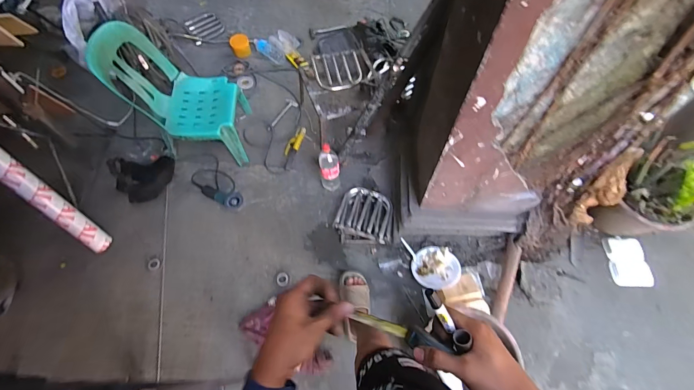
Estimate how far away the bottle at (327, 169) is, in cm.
166.1
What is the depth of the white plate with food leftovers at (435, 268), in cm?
157.7
